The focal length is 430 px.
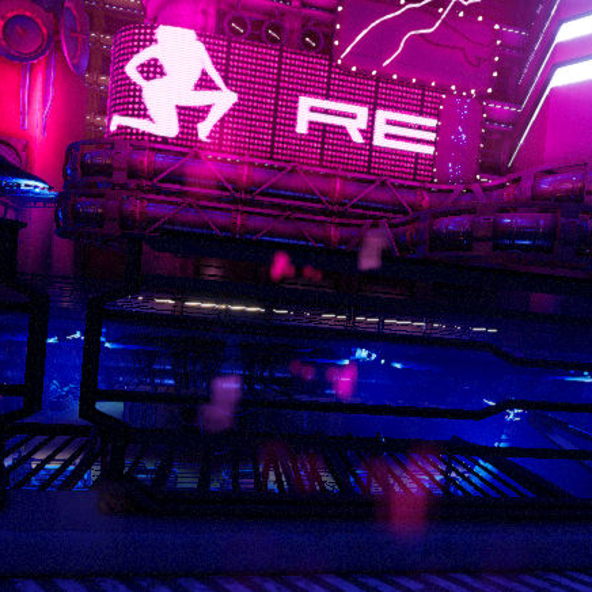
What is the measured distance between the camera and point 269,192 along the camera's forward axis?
78.3ft

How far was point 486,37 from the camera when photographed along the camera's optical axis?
26.5 meters

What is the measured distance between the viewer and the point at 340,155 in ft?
83.3

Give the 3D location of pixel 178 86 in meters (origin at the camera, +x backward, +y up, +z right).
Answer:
(-24.16, 11.23, -6.30)

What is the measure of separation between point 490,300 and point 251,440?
29.5m

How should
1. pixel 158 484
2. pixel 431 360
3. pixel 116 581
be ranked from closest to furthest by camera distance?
pixel 116 581
pixel 158 484
pixel 431 360

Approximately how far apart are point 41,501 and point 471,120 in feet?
96.7

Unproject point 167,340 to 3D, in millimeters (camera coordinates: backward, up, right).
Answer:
(-13185, -1367, -3862)

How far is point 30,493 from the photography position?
203 cm

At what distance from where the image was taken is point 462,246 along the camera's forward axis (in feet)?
60.7

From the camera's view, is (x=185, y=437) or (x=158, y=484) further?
(x=158, y=484)

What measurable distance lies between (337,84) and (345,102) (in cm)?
107

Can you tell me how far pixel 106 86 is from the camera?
52.2 metres

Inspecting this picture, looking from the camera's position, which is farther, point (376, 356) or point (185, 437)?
point (376, 356)

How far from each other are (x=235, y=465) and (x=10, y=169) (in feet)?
78.7

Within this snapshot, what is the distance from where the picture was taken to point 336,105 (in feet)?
83.2

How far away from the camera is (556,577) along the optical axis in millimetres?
1921

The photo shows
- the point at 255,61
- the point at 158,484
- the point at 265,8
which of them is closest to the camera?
the point at 158,484

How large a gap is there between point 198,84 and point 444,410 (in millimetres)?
25896

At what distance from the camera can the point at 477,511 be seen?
213 centimetres

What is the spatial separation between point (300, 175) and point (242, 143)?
3.82 m

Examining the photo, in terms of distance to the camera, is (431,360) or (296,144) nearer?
(431,360)

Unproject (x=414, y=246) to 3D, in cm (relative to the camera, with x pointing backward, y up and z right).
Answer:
(-2068, 231, 568)
